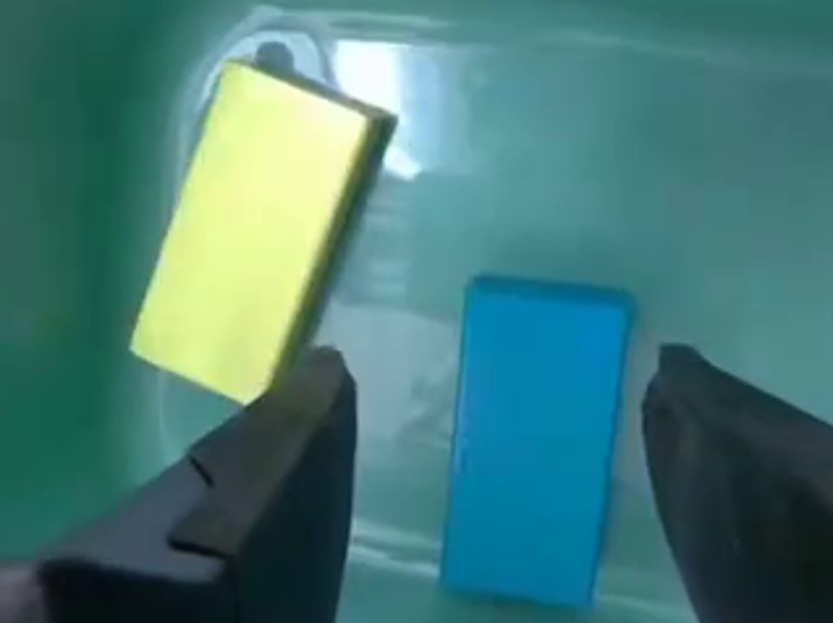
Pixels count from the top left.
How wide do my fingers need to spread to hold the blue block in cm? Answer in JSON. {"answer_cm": 2.8}
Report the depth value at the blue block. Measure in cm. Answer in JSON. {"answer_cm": 15.1}
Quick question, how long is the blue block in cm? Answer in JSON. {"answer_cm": 6.0}
